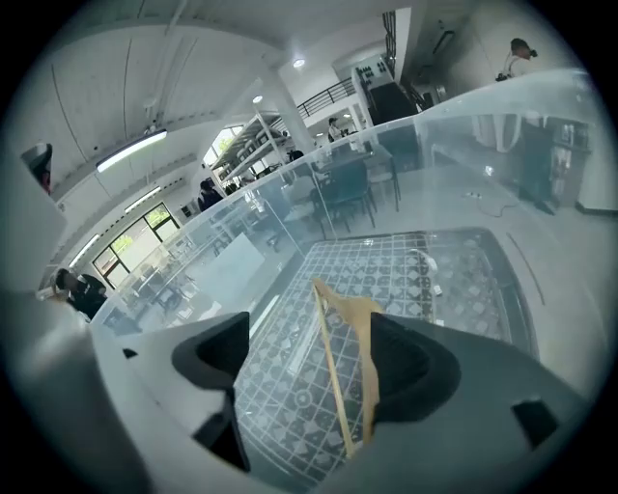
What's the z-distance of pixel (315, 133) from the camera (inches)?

289.0 in

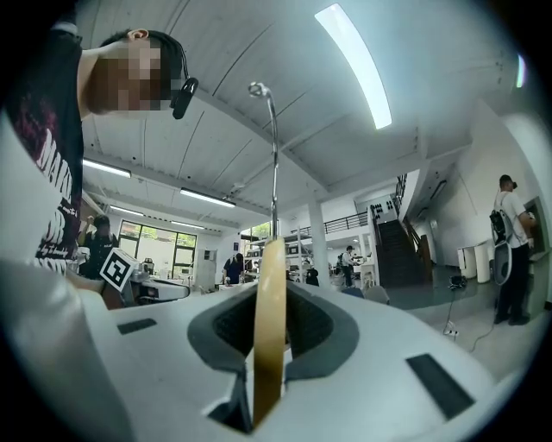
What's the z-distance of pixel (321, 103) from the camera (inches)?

44.5 in

